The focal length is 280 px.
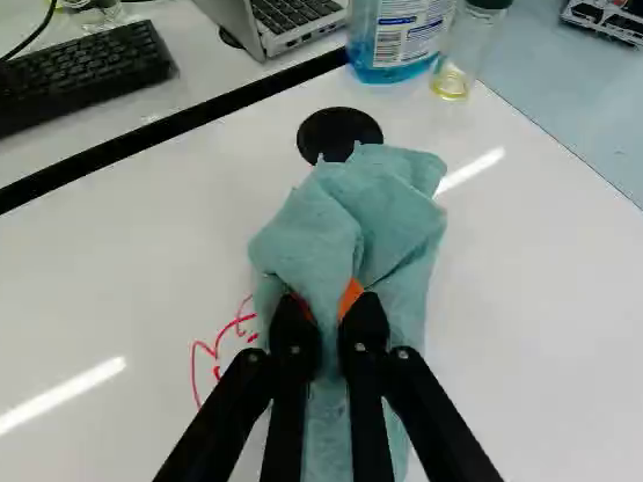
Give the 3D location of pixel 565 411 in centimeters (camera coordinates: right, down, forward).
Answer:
(16.8, 11.8, 18.4)

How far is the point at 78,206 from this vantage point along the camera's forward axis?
0.26 m

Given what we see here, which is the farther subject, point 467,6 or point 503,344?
point 467,6

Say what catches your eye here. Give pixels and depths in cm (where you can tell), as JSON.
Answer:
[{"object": "spray bottle", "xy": [404, 17], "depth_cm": 25.7}, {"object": "green towel", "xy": [352, 216], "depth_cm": 16.8}, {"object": "round black disc", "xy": [340, 130], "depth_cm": 29.2}, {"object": "black keyboard", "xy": [57, 81], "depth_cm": 29.0}, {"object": "glass jar", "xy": [474, 36]}, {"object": "laptop", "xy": [254, 1]}]

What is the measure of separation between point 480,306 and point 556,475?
0.368 feet

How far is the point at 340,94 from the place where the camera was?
316mm

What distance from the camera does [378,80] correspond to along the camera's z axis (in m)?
0.32

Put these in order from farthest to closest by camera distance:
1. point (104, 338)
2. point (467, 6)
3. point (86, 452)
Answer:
point (467, 6) → point (104, 338) → point (86, 452)

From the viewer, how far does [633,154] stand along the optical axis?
1241 millimetres

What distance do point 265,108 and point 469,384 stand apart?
324mm

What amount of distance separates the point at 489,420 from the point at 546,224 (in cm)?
17.3

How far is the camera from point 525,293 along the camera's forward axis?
218 millimetres

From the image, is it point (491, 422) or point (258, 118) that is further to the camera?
point (258, 118)

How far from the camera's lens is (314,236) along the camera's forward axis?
5.99 inches

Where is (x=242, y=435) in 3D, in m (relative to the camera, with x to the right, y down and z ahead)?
(-0.032, 0.078, 0.113)

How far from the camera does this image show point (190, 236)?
0.25 m

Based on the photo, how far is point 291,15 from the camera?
34.2 cm

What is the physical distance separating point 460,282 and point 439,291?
20 millimetres
